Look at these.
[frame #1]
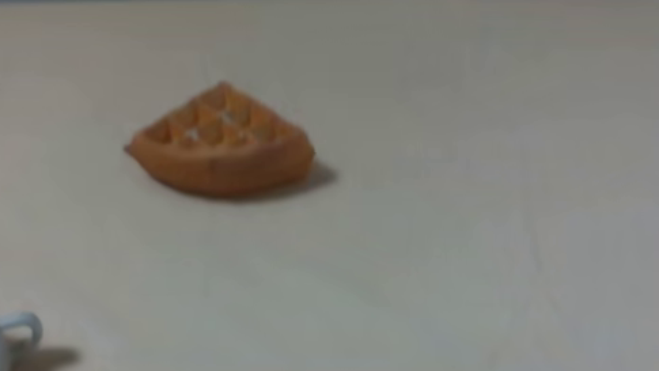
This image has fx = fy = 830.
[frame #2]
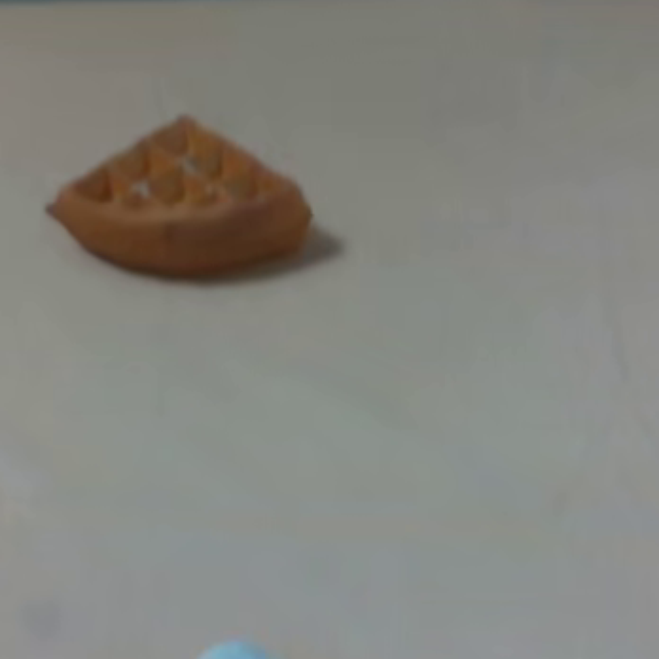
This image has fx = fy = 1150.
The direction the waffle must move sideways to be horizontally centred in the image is right.
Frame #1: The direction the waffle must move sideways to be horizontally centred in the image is right.
